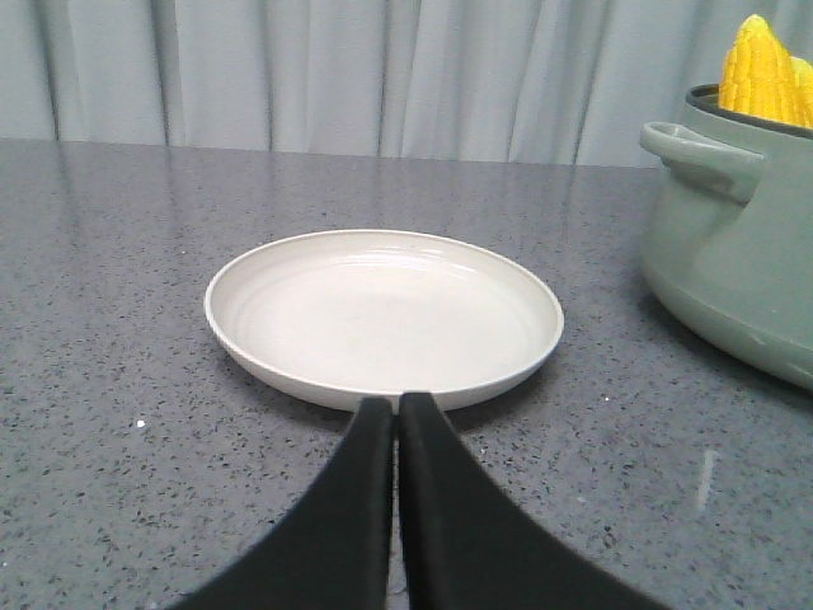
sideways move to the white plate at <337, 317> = 3 cm to the left
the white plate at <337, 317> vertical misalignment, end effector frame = 9 cm down
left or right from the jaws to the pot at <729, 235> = right
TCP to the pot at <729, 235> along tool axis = 21 cm
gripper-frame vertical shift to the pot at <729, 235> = 3 cm down
